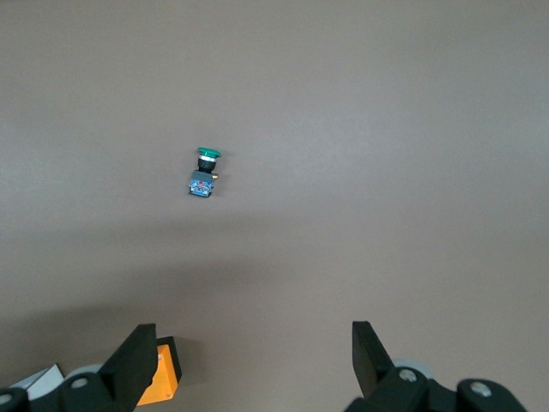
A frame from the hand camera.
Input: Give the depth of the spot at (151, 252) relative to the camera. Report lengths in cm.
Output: The depth is 57.1cm.
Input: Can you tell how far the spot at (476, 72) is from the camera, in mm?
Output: Maybe 559mm.
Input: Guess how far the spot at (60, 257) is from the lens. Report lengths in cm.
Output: Looks like 56.6cm.
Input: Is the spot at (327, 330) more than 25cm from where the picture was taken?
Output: yes
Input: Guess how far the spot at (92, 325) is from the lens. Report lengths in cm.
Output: I'd say 57.8cm.
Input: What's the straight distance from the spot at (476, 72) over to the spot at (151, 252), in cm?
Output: Around 63.5cm, point to point.
